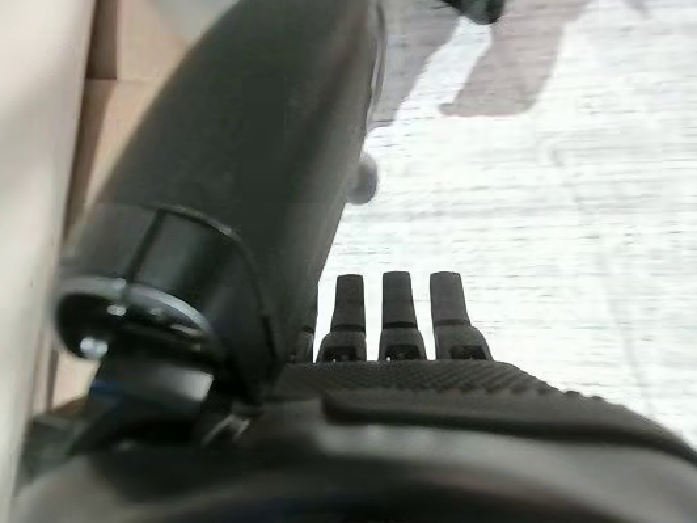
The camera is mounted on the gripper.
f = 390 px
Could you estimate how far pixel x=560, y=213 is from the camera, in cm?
Approximately 59.1 cm.
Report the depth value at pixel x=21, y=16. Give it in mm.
Maybe 302 mm.
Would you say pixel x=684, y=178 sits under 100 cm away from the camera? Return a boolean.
True
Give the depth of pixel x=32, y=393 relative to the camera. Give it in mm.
It's roughly 319 mm from the lens.
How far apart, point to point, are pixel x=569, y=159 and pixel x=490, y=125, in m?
Roughly 0.122 m.
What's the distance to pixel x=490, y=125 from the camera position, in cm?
Somewhere near 60.3 cm.
